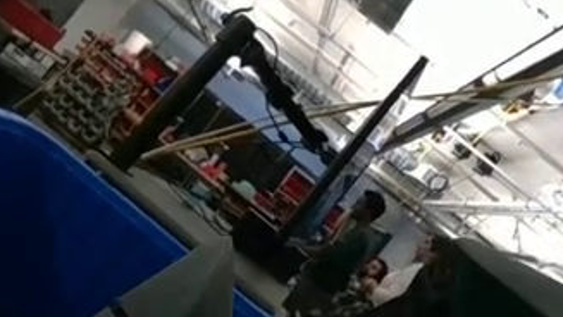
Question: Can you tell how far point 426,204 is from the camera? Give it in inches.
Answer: 221.3 in

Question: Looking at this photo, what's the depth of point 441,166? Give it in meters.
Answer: 5.594 m

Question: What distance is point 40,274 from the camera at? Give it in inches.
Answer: 21.0 in

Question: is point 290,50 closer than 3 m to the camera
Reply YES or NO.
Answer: NO

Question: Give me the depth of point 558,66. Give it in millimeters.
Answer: 2379 mm

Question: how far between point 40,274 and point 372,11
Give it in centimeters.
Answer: 401.8 cm

